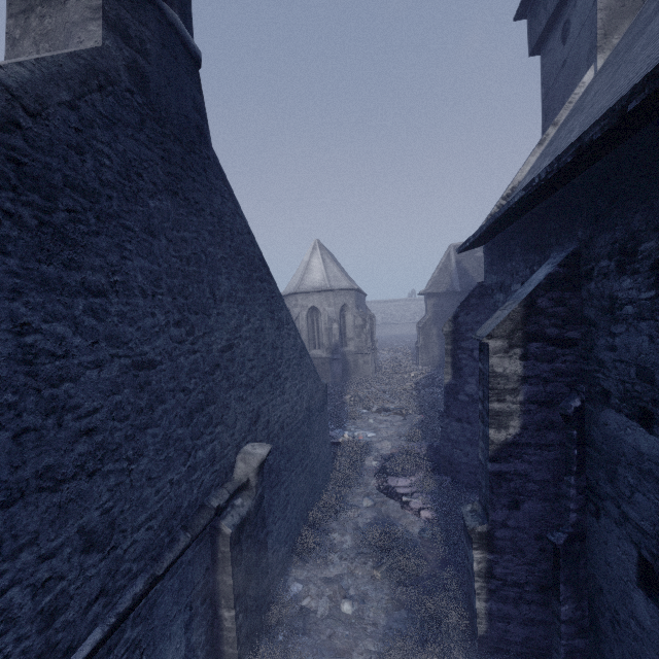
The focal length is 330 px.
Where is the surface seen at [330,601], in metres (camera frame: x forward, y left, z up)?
(6.31, -0.01, -5.21)

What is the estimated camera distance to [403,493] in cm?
976

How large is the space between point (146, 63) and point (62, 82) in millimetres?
1489

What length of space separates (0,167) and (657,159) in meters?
5.46

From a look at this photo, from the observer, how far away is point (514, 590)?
15.9 feet

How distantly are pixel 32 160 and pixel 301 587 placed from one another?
7900 millimetres

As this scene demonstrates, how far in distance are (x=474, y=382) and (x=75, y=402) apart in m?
9.02

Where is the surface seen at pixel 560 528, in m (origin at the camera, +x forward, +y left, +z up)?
(4.66, -3.27, -2.82)

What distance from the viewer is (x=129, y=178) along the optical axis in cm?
354

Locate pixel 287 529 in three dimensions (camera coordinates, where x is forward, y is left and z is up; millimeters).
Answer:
(7441, 942, -4523)

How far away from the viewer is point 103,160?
3.21 metres

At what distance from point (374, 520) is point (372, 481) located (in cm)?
204

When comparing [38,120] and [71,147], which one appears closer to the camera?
[38,120]

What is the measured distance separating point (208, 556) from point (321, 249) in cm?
2557

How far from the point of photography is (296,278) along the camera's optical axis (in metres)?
27.7

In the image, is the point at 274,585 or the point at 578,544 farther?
the point at 274,585

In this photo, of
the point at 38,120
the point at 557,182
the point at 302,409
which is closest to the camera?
the point at 38,120

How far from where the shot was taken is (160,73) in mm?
4133

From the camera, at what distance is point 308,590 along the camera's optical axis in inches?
259

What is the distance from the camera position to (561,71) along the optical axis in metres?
9.47

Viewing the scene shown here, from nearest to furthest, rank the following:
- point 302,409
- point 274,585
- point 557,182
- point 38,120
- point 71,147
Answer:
point 38,120 < point 71,147 < point 557,182 < point 274,585 < point 302,409

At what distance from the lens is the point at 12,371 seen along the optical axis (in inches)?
90.9

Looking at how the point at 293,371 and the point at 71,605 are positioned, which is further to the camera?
the point at 293,371
